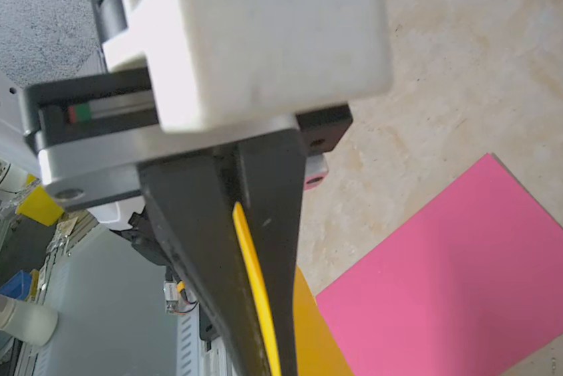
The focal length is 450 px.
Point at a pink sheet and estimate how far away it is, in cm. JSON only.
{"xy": [477, 282], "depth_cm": 35.1}
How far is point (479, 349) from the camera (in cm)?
32.7
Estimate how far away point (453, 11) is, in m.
0.511
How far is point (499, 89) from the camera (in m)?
0.421
